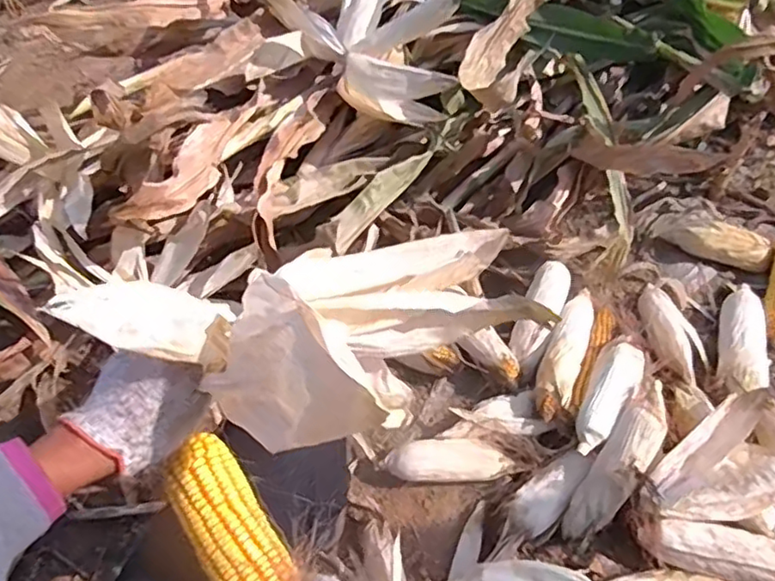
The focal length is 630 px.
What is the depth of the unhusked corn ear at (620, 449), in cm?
87.0
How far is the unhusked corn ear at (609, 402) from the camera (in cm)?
93.0
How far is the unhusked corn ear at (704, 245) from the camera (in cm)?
112.3
